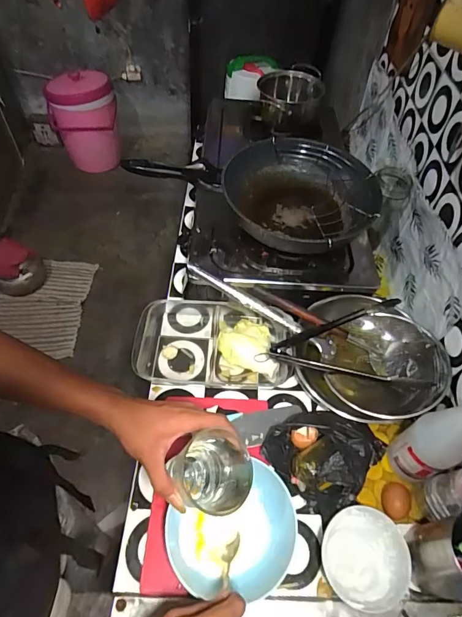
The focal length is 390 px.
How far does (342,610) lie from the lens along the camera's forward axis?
1.820ft

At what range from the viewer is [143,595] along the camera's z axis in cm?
56.7

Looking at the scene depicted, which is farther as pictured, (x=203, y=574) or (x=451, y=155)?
(x=451, y=155)

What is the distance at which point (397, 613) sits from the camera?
55.0cm

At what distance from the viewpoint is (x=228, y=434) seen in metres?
0.509

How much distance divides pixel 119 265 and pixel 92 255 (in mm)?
149

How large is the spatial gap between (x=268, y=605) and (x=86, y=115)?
84.07 inches

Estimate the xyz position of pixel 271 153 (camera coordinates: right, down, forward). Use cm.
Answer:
(8.7, -33.5, 80.8)

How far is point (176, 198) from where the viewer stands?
2.116m

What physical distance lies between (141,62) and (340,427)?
7.308ft

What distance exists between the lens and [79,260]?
190.7 centimetres

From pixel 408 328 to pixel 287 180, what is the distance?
0.396 metres

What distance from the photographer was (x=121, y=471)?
142.6 centimetres

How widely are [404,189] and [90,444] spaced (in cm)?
134.3

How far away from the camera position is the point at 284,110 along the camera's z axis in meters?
0.915

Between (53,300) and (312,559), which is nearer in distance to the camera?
(312,559)

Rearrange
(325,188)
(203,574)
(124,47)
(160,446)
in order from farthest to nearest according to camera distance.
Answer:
1. (124,47)
2. (325,188)
3. (203,574)
4. (160,446)

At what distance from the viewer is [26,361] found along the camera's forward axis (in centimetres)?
47.7

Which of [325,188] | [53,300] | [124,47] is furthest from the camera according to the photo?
[124,47]

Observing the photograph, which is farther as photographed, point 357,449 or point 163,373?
point 163,373

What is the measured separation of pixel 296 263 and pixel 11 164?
5.757ft

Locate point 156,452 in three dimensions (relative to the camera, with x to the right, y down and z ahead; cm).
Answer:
(-8.7, 16.8, 48.3)

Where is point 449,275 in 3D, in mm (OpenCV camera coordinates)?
(380, -59, 658)
